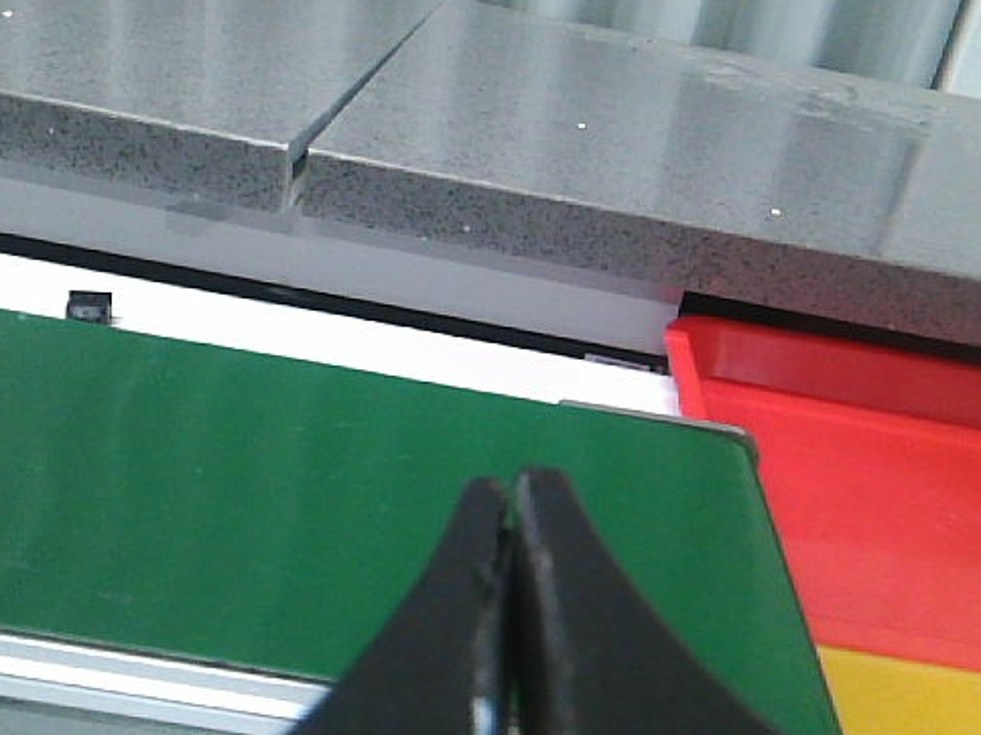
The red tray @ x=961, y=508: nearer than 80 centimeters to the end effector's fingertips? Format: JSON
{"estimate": true}

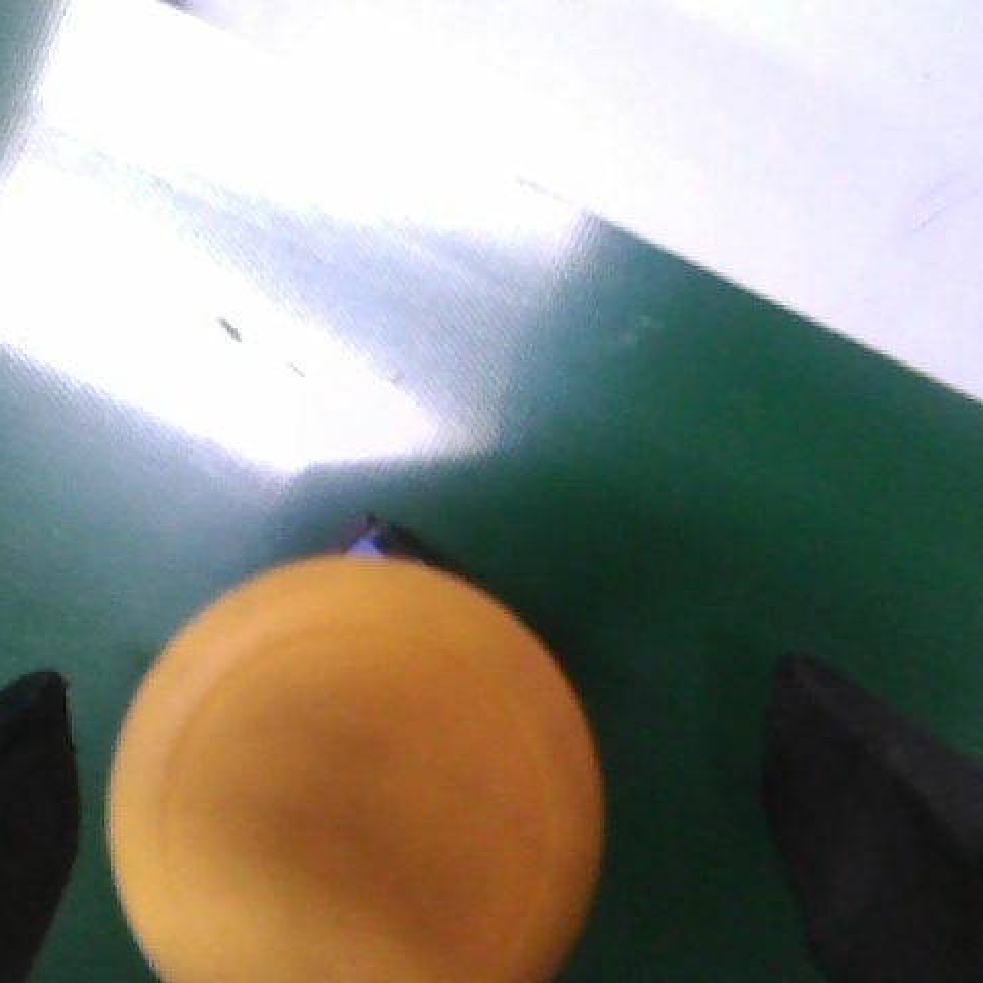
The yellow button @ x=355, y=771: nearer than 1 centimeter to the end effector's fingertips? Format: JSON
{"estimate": false}

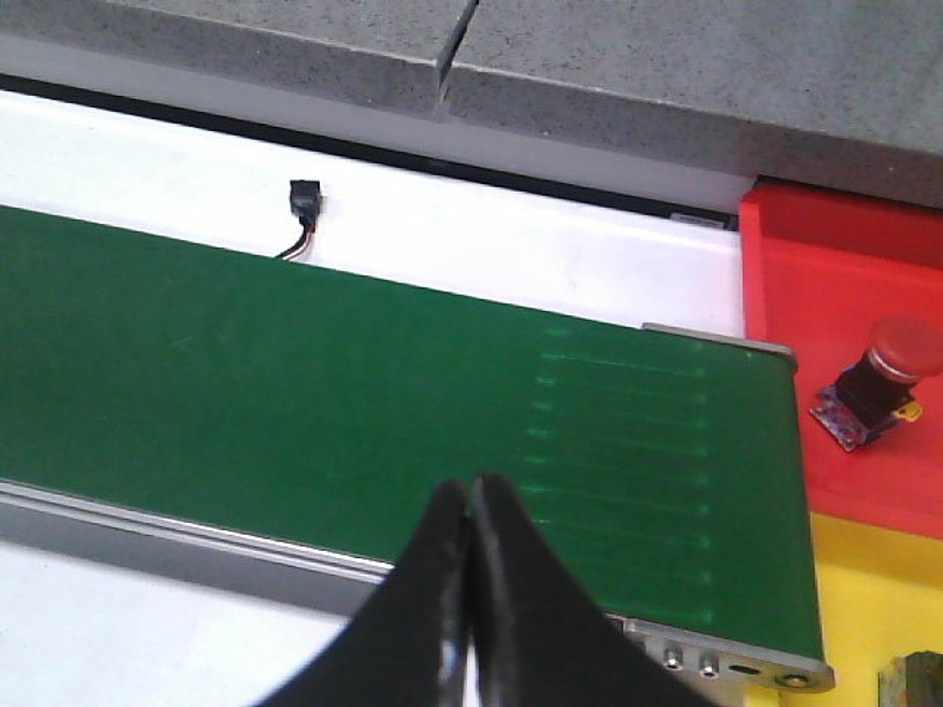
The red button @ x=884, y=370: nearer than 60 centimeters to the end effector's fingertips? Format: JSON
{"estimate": true}

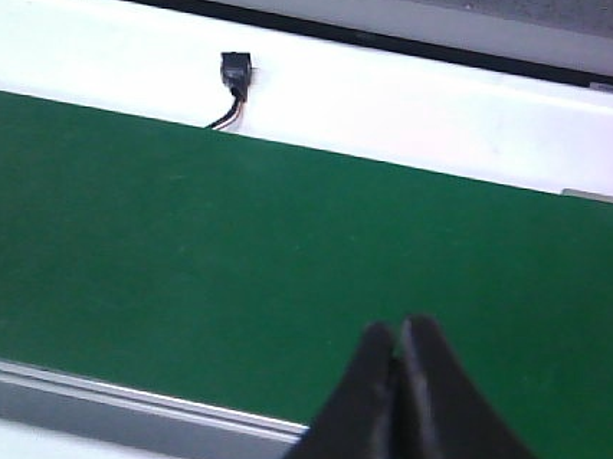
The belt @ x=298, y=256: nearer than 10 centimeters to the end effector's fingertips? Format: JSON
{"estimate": false}

